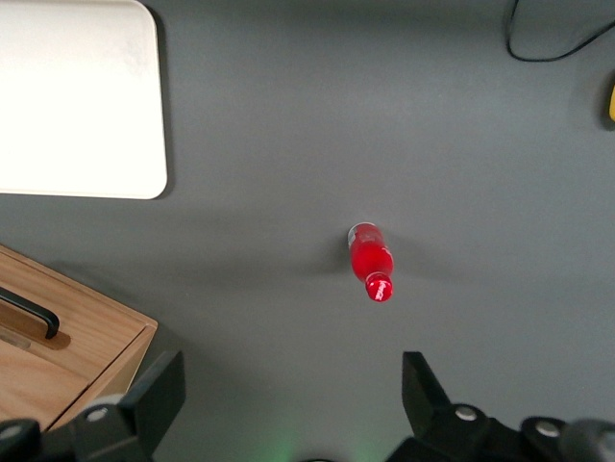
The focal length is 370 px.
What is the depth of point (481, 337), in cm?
61.9
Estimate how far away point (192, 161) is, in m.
0.552
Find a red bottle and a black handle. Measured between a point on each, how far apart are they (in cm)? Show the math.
Red bottle: at (372, 261), depth ~ 43.7 cm
Black handle: at (37, 309), depth ~ 48.2 cm
Gap across the image ~ 43.7 cm
Depth gap = 48.2 - 43.7 = 4.5 cm
Total distance = sqrt(gap across the image**2 + depth gap**2) = sqrt(43.7**2 + 4.5**2) = 43.9 cm
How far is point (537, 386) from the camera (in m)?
0.643
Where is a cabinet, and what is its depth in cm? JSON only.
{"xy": [67, 357], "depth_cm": 47.9}
